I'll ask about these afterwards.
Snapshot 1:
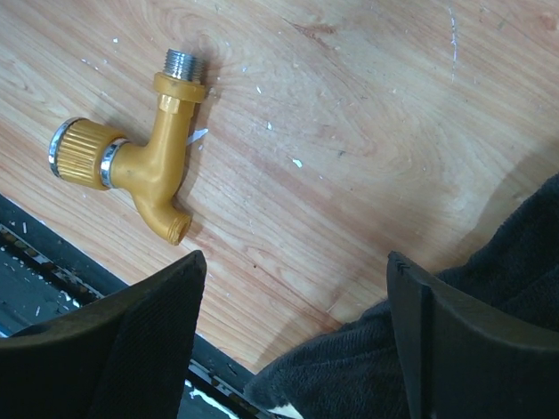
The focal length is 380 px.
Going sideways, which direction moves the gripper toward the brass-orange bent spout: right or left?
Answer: left
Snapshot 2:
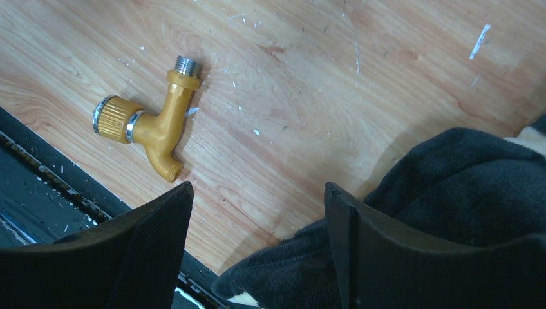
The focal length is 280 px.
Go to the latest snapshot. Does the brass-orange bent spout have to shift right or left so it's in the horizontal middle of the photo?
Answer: right
